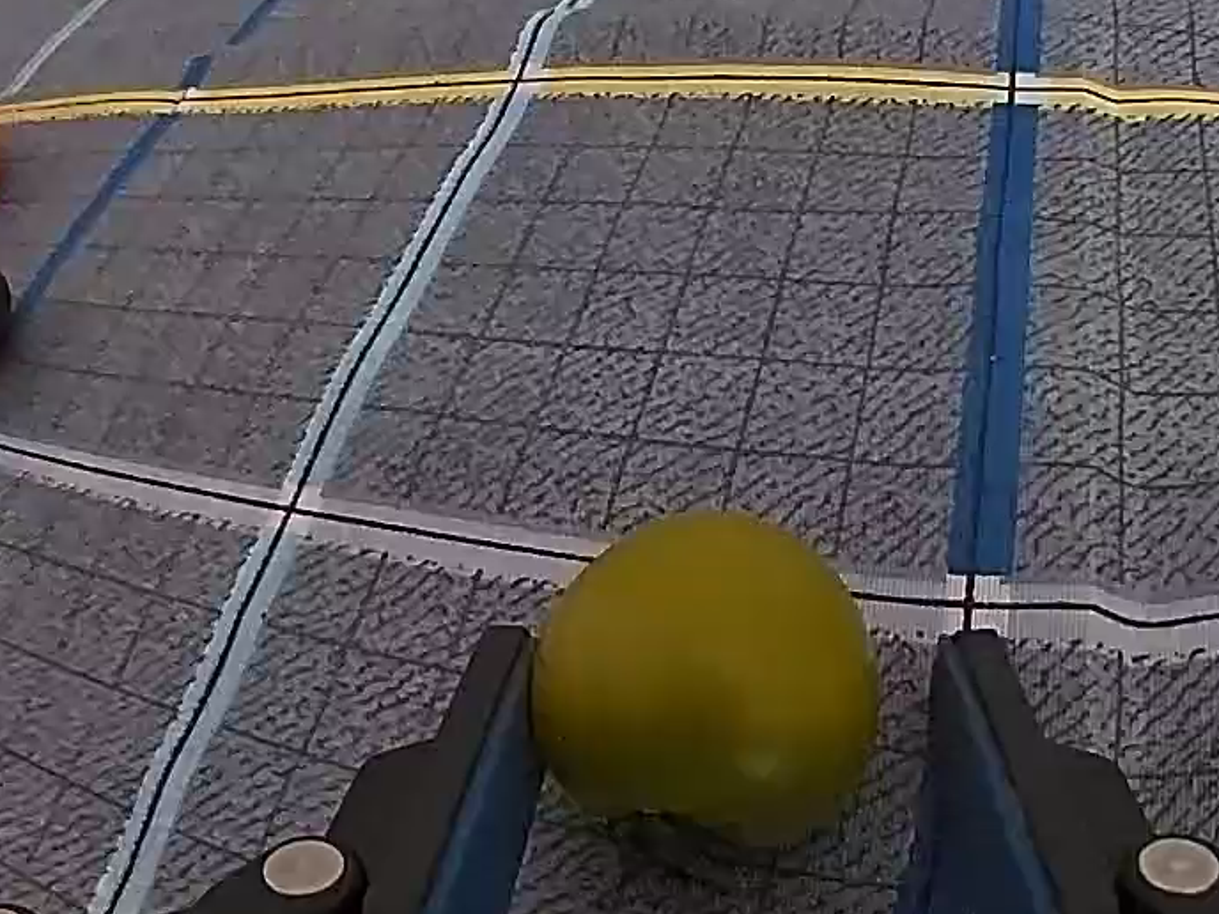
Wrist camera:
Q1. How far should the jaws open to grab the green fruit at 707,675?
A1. 3.5 centimetres

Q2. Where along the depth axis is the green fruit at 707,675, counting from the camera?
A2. 10.1 centimetres

